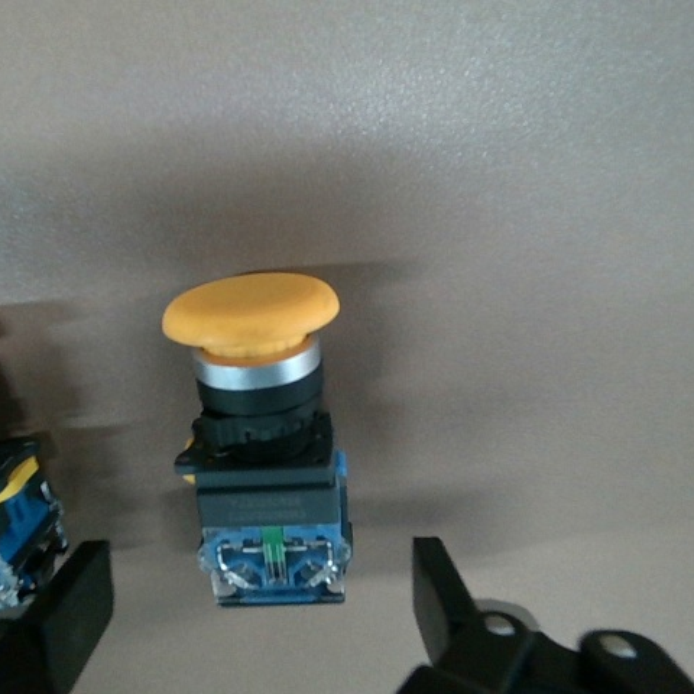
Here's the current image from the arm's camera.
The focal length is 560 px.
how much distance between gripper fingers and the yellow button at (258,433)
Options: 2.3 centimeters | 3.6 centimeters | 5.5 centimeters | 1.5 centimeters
5.5 centimeters
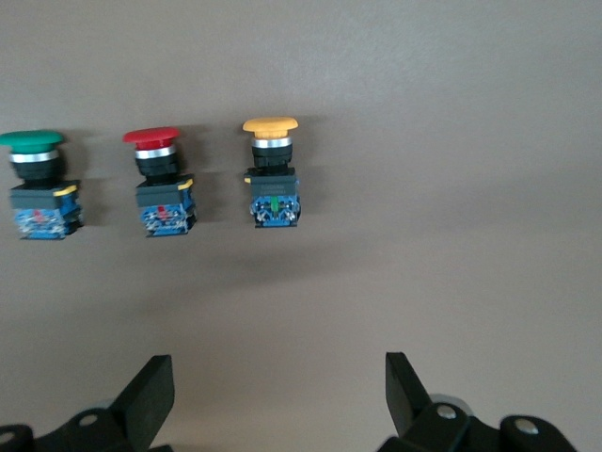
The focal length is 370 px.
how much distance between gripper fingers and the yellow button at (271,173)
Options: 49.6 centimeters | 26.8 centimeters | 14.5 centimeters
14.5 centimeters
